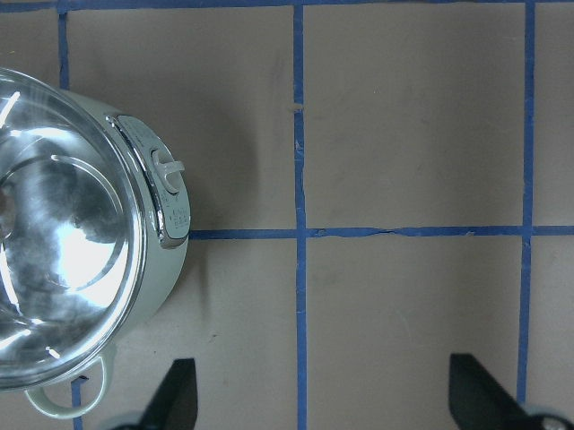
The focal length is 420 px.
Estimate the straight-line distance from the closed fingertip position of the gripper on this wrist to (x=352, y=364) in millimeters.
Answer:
305

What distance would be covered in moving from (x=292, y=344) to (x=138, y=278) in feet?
0.654

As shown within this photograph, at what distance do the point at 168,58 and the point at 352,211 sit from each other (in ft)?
0.804

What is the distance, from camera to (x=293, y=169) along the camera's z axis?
0.431 meters

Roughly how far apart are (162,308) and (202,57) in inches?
10.41

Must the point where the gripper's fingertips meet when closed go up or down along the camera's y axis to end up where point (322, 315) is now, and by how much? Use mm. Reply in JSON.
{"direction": "down", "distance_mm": 49}

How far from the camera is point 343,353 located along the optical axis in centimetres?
44.2

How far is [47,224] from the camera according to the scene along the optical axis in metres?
0.394

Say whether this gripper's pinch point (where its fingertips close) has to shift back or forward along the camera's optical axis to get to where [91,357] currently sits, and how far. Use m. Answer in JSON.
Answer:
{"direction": "forward", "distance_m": 0.149}

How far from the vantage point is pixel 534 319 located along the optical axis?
0.435 meters

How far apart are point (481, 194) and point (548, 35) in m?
0.173

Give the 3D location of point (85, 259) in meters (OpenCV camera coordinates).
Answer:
(-0.193, 0.042, 0.396)

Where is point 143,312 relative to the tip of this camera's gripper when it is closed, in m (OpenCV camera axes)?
(-0.134, 0.024, 0.188)

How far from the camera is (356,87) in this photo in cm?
42.4

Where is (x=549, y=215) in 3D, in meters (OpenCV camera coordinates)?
(0.269, 0.000, 0.429)

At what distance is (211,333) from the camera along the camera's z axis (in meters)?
0.443

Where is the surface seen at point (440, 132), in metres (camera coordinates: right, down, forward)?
(0.155, -0.085, 0.426)

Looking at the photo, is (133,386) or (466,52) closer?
(466,52)

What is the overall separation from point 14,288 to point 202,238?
0.181 meters

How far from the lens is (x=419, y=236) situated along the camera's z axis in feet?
1.420

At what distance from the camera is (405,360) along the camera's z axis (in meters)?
0.441

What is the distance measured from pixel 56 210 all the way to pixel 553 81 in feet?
1.659

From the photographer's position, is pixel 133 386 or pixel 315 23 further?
pixel 133 386

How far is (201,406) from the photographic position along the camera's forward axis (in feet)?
1.471
